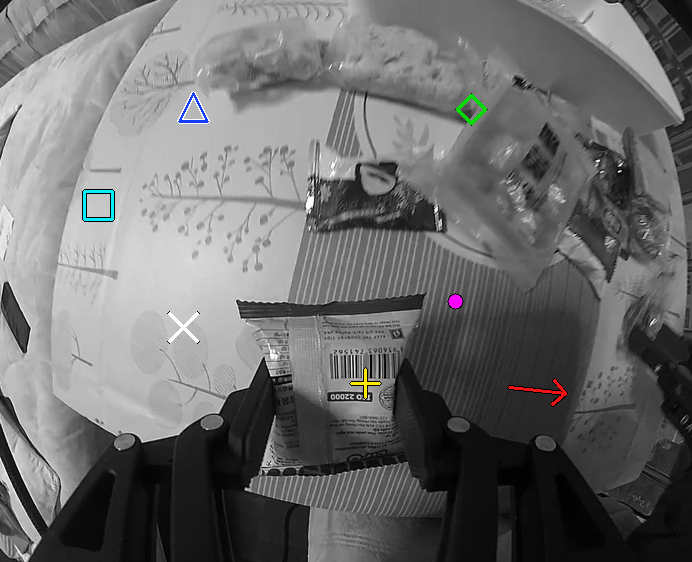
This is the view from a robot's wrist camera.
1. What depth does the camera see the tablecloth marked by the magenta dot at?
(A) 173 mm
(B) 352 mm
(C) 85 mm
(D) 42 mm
A
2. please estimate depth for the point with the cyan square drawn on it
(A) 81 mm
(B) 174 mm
B
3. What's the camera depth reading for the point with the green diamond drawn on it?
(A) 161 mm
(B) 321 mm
A
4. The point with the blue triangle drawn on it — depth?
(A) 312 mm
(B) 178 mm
B
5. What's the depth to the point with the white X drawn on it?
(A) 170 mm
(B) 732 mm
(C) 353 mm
A
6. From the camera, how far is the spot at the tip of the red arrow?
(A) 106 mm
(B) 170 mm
B
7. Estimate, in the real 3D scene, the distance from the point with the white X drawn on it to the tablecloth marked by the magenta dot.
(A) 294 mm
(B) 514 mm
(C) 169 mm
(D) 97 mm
C
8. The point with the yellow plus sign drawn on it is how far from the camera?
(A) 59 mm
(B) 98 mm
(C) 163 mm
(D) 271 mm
B
